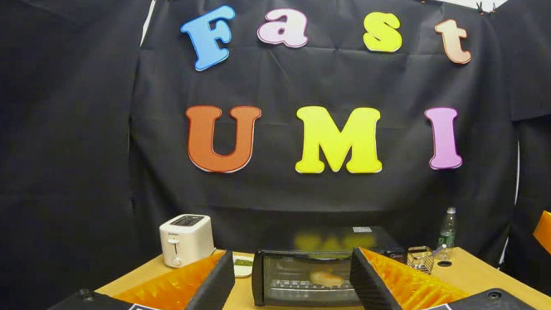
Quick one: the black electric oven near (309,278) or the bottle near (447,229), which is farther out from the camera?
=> the bottle
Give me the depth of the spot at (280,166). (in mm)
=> ~948 mm
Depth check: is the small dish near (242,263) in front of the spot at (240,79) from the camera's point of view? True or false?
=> true
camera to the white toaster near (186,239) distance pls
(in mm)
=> ~671 mm
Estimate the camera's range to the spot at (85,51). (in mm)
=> ~691 mm
